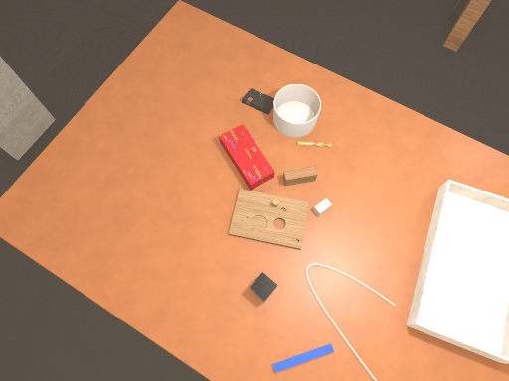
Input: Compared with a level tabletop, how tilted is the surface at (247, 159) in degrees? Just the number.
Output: 0
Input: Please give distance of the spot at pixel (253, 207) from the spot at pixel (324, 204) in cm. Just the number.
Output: 20.1
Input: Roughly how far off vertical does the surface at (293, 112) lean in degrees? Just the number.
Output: 90
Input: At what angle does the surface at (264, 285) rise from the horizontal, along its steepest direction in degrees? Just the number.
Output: 0
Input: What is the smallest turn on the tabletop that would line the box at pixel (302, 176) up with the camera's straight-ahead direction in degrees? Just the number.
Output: 79
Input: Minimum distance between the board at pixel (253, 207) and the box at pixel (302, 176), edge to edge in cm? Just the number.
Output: 4.0
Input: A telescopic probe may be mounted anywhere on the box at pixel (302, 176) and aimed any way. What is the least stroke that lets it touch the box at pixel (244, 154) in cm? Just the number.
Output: 2.5
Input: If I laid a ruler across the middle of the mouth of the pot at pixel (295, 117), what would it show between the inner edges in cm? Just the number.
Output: 13.4
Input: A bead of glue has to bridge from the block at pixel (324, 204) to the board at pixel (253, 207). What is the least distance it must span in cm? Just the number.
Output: 1.5
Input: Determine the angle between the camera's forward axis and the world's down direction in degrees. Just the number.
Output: 22
